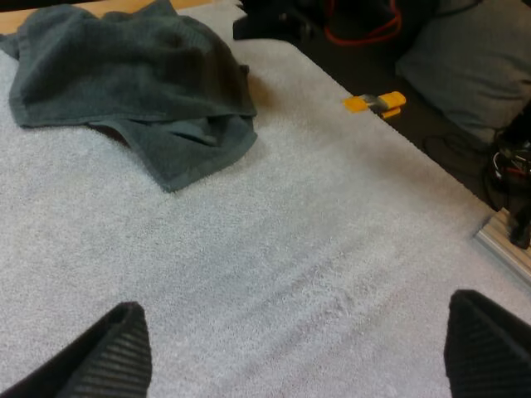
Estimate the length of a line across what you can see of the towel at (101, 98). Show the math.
Real span ~ 27.5 cm
Opposite edges: (9, 103), (248, 91)
Span in pixels = sqrt((248 - 9)**2 + (103 - 91)**2) = 239 px
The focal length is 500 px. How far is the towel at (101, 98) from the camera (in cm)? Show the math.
Distance from the camera = focal length * real span / span in pixels = 500 * 27.5 / 239 = 57.5 cm
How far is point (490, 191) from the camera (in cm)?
121.0
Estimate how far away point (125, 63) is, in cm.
54.6
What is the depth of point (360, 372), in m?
0.454
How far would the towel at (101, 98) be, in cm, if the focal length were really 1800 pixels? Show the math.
Distance from the camera = focal length * real span / span in pixels = 1800 * 27.5 / 239 = 207.1 cm
